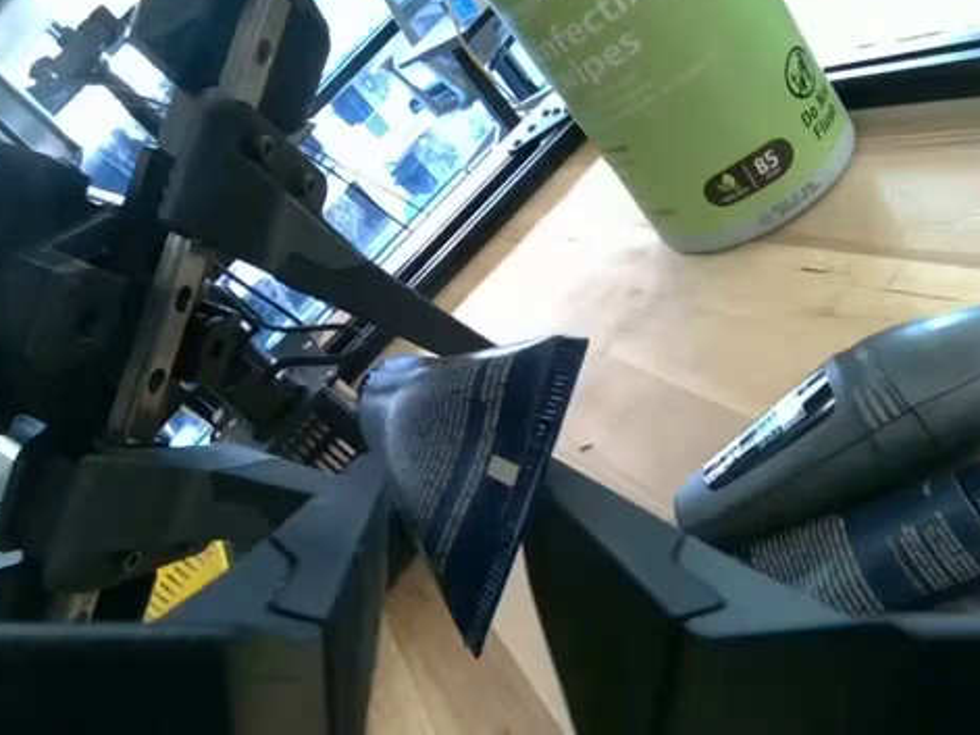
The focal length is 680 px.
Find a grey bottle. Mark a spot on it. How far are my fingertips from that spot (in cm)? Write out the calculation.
Where the fingertips would meet: pixel (463, 475), depth ≈ 10.9 cm
Grey bottle: pixel (854, 436), depth ≈ 18.9 cm
Ahead = object depth - fingertip depth = 18.9 - 10.9 = 8.0 cm
Right of the fingertips ≈ 11.9 cm
Down from the fingertips ≈ 0.3 cm
Straight-line distance = √(ahead² + right² + down²) = √(8.0² + 11.9² + 0.3²) = 14.3 cm
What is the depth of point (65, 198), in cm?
14.1
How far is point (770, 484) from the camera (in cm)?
20.6
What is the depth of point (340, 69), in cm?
320.5
